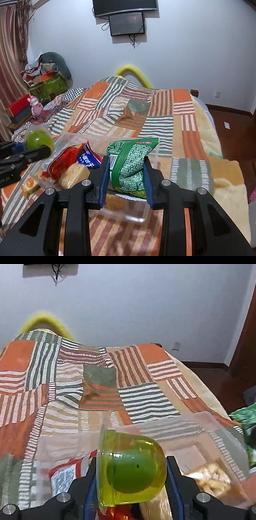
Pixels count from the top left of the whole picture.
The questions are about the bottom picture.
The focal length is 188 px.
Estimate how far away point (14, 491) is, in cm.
21.5
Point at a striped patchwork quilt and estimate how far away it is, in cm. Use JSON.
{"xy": [17, 388], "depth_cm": 47.0}
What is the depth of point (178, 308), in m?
1.50
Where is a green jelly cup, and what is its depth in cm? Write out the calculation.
Position in the image: (131, 467)
Opposite edges: (97, 469), (166, 466)
Apparent size = sqrt((166 - 97)^2 + (469 - 466)^2) = 69 px
Physical size ≈ 3.9 cm
Depth = focal length * physical size / apparent size = 188 * 3.9 / 69 = 10.6 cm
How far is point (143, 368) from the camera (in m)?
0.63
